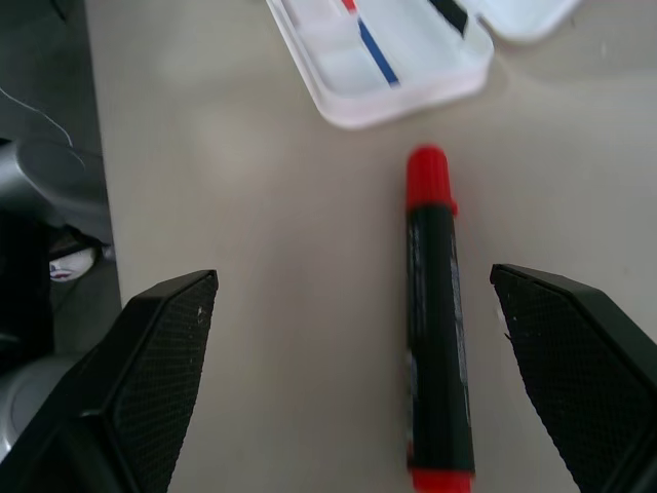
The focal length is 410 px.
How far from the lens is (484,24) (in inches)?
7.91

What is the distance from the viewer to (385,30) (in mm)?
223

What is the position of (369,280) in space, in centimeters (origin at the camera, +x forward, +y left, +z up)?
(16.2, -1.8, -1.4)

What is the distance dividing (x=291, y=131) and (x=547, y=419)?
171 millimetres

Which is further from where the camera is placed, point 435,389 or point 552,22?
point 552,22

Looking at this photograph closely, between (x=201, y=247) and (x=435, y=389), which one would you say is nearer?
(x=435, y=389)

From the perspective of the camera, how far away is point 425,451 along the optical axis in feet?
0.398

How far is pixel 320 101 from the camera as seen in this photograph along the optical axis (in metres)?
0.189

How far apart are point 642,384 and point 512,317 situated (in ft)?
0.118

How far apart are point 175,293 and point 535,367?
0.074 meters

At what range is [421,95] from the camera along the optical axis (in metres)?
0.189

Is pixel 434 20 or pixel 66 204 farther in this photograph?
pixel 66 204

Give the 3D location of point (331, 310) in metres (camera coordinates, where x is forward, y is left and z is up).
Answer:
(0.157, -0.003, -0.025)

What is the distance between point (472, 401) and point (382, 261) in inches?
2.41

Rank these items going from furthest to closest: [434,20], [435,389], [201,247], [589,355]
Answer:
[434,20]
[201,247]
[435,389]
[589,355]

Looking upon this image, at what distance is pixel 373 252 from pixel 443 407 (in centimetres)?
6.7

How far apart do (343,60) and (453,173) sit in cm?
9.2

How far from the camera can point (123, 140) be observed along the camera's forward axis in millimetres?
220

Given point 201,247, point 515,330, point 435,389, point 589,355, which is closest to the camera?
point 589,355

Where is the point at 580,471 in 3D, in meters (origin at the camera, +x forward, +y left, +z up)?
(0.067, -0.044, -0.038)

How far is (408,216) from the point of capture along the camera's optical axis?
0.163 meters

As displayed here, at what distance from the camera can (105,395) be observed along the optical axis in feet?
0.180

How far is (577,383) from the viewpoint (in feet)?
0.225
